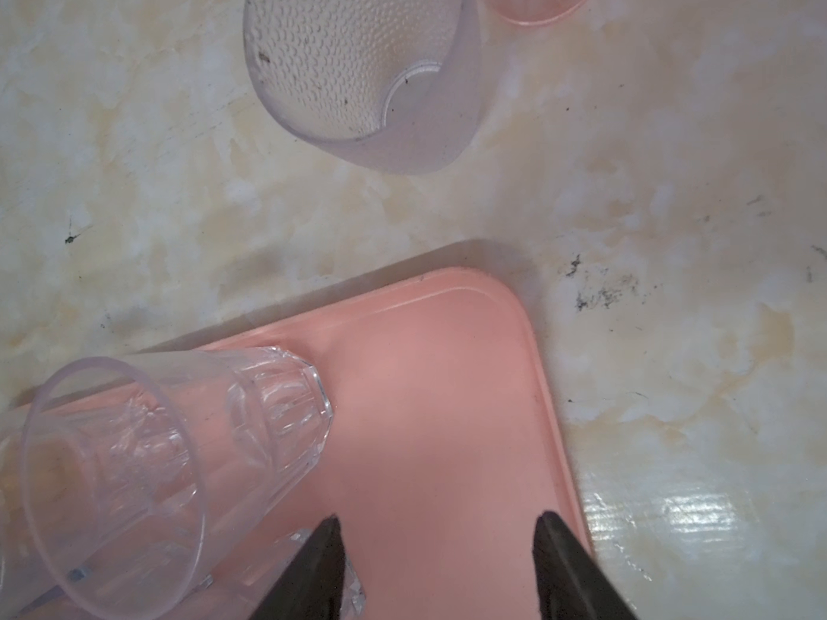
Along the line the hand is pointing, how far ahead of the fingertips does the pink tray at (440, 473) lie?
Estimated 3.1in.
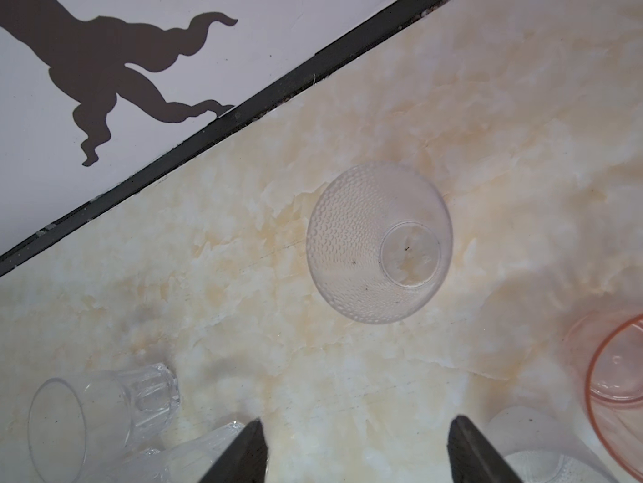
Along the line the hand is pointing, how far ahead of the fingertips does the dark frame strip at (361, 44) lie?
Estimated 10.7in.
